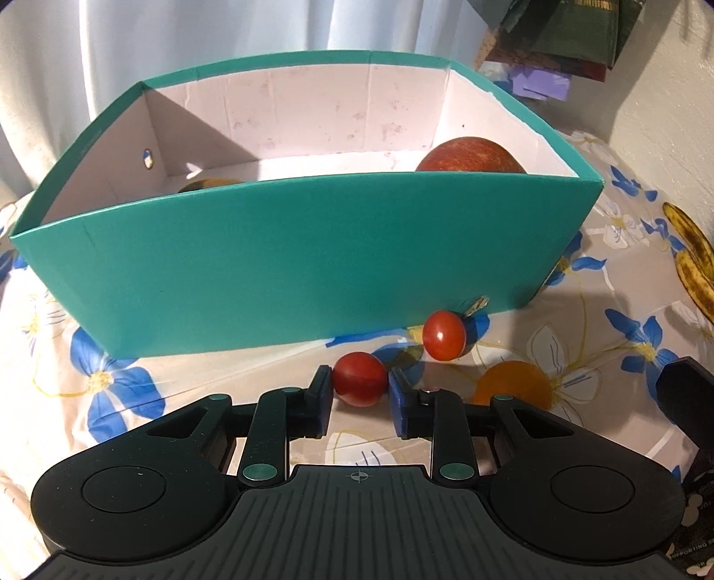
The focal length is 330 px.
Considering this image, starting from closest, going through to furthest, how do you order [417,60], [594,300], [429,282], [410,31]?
[429,282], [594,300], [417,60], [410,31]

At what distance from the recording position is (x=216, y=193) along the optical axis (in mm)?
96

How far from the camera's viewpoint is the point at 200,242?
0.362 ft

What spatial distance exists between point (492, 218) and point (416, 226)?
0.114ft

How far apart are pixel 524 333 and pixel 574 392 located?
5.4cm

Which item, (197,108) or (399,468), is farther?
(197,108)

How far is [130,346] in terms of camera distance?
159mm

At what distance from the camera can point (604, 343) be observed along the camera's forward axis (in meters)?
0.195

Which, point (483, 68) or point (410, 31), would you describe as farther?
point (483, 68)

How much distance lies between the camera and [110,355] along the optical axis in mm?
163

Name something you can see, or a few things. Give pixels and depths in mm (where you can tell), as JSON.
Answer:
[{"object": "dark fruit", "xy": [209, 184]}, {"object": "teal box", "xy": [285, 263], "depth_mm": 129}, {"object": "red cherry tomato", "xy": [359, 384], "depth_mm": 138}, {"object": "orange tomato", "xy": [512, 387]}, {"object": "red apple", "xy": [469, 155], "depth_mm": 142}]

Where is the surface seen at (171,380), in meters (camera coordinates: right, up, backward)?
(-0.106, -0.049, -0.165)

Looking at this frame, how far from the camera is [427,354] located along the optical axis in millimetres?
186

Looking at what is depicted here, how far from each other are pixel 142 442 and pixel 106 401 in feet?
0.448

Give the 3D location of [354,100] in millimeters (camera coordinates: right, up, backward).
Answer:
(-2, 177, -268)

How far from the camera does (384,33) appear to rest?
0.393 m

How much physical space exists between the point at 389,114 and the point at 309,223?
0.756 ft

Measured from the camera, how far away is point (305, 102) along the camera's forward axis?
26.0cm
